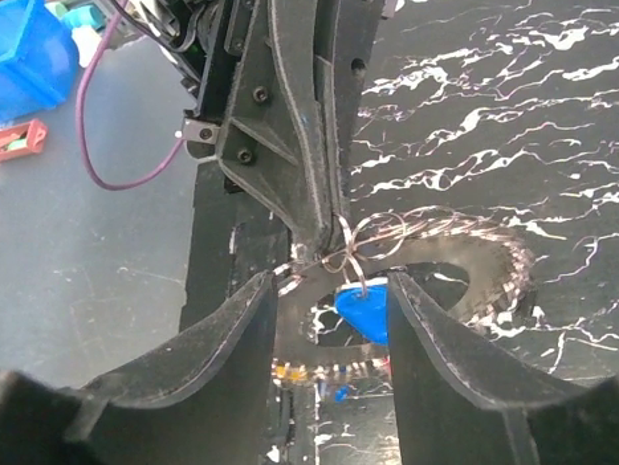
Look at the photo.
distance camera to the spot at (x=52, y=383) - 58.9 cm
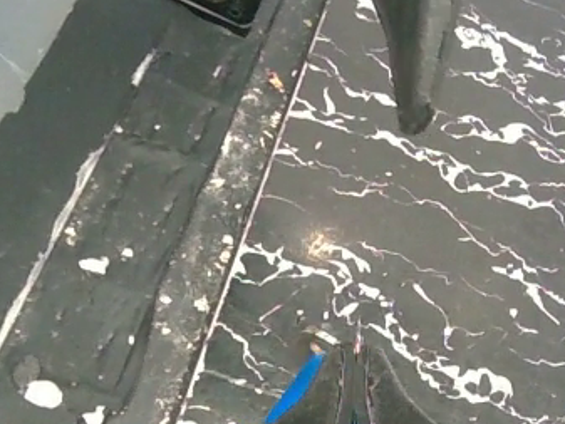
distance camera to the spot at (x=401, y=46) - 14.3 cm
